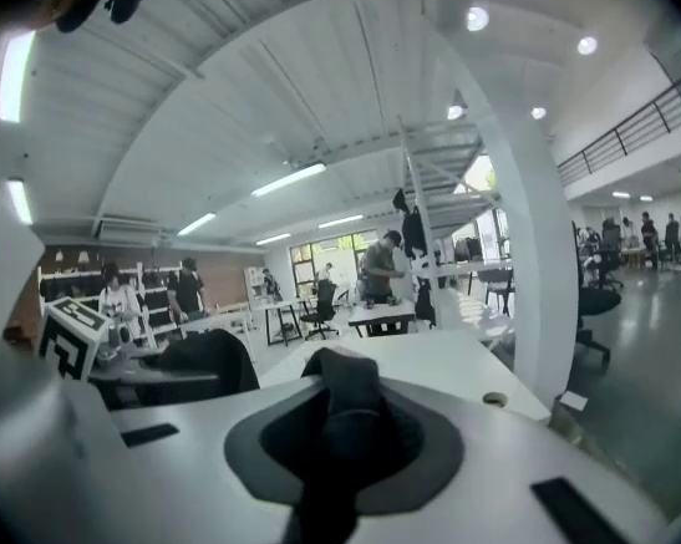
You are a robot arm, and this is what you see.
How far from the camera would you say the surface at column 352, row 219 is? It's about 4.6 meters away.
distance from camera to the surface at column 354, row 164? Approximately 2.9 meters.
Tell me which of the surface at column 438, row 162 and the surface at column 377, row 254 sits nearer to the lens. The surface at column 438, row 162, I think.
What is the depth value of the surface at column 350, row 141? It's roughly 2.3 meters from the lens.
